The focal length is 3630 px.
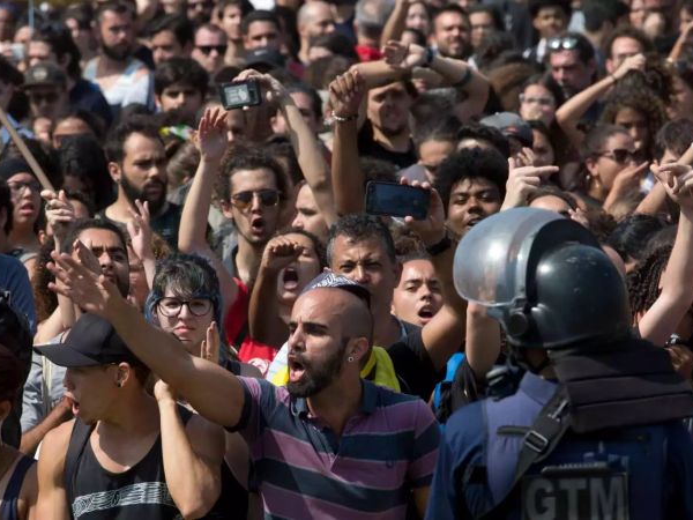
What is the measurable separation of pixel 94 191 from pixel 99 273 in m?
10.0

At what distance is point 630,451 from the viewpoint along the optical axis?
8199 mm

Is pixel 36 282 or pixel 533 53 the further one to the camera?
pixel 533 53

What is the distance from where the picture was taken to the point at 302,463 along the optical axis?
1064 cm

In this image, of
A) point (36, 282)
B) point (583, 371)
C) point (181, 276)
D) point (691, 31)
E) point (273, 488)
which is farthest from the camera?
point (691, 31)

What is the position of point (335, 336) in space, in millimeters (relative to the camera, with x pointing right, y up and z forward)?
(-33, -233, 11024)

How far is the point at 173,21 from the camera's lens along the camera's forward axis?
28.2 meters

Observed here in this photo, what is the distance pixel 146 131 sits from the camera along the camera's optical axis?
19.3m

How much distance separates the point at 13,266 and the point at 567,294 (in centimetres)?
695

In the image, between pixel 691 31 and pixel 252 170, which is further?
pixel 691 31

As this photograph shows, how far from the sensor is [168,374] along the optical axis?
33.6 ft

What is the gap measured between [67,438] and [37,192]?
23.3 feet

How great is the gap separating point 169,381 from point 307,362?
0.75 metres

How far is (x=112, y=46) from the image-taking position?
2704 cm

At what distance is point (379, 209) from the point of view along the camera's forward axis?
13.9 m

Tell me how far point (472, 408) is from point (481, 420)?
0.10m

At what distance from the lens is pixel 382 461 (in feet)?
35.0

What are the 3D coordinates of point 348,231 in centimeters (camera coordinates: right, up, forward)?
(1, 11, 1425)

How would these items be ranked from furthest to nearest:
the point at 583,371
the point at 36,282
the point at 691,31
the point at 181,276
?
the point at 691,31
the point at 36,282
the point at 181,276
the point at 583,371

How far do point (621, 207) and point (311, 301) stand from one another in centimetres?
781

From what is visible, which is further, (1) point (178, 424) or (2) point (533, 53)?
(2) point (533, 53)

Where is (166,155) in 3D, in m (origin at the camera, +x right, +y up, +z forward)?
(-1.01, 0.59, 20.42)

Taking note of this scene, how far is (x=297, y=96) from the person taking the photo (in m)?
20.6
